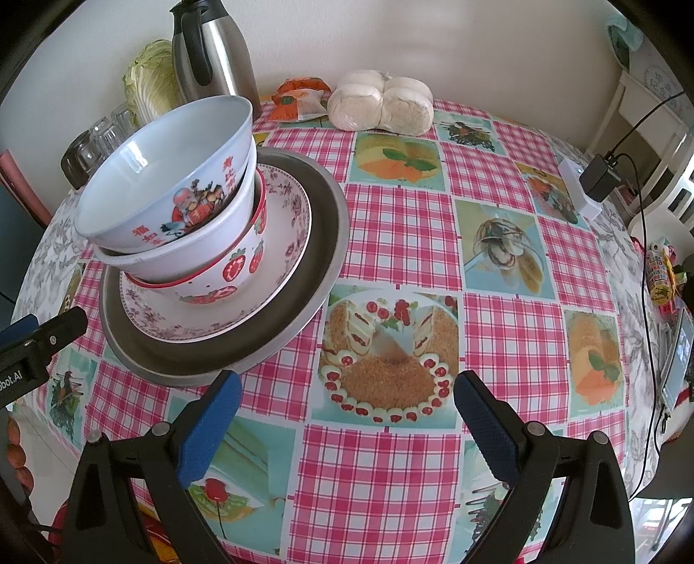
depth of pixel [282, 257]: 0.202m
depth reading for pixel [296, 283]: 0.171m
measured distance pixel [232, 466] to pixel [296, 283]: 0.153m
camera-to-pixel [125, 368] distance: 0.196m
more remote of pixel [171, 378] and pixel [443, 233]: Pixel [443, 233]
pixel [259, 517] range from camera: 0.148m
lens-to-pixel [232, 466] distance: 0.166m
